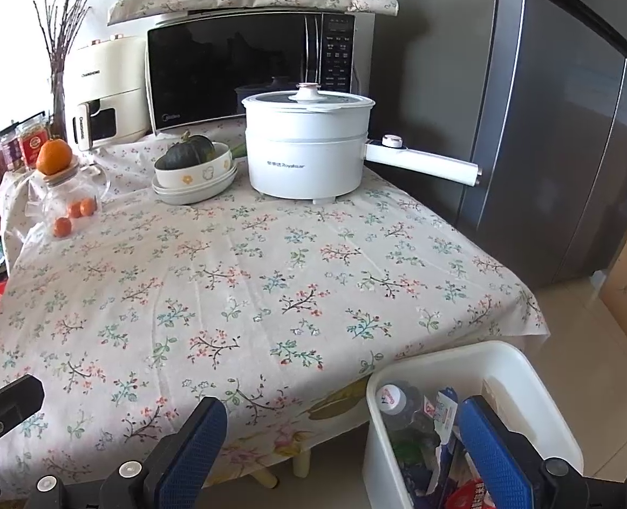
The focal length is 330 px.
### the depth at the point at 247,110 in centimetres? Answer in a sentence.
It's roughly 53.5 cm from the lens.

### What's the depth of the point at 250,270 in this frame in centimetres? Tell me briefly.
42.2 cm or so.

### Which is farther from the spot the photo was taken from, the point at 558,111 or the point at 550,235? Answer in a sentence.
It would be the point at 550,235.

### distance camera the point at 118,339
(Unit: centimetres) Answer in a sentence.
It's roughly 32.4 cm from the lens.

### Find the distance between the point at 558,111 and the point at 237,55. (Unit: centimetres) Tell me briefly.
Close to 67.2 cm.

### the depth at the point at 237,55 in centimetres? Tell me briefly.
Looks like 61.6 cm.

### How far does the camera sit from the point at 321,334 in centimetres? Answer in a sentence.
That's 32.9 cm.

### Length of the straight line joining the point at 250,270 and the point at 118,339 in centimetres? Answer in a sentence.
The distance is about 18.7 cm.

